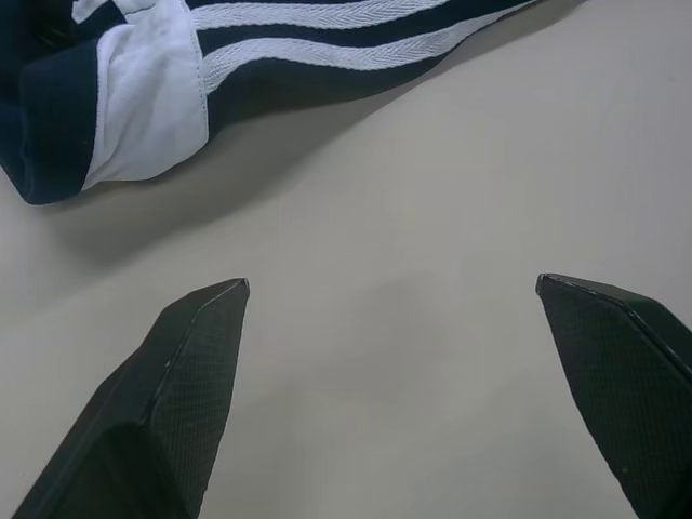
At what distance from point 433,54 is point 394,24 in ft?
0.07

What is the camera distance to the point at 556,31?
203 mm

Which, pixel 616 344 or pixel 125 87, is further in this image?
pixel 125 87

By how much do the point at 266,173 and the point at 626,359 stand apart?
0.14 metres

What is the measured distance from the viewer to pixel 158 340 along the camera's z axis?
6.7 cm

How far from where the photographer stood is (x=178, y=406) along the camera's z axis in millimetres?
63

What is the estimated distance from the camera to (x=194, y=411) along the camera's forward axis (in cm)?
6.7

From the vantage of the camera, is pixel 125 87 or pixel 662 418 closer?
pixel 662 418

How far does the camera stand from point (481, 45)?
0.20 meters

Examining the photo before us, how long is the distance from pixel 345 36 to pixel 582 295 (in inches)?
5.39

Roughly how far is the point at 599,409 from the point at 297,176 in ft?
0.43

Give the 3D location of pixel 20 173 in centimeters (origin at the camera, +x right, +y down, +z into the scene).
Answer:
(-10.6, -2.9, 13.7)

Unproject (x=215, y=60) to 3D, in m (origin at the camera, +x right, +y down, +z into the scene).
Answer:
(-0.044, -0.067, 0.142)

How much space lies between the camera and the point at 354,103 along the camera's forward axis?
0.19 metres

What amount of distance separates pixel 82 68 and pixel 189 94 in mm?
30

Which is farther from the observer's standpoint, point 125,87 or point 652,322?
point 125,87

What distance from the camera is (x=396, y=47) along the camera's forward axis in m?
0.18

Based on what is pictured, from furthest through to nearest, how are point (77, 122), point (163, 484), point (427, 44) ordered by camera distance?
point (427, 44)
point (77, 122)
point (163, 484)

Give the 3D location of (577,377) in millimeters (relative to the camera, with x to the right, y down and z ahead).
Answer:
(47, 23, 85)

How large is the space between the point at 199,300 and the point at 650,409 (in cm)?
7.7

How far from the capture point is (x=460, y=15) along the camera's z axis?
18.4 cm

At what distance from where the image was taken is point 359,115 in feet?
0.61

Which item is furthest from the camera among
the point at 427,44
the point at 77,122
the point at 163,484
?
the point at 427,44
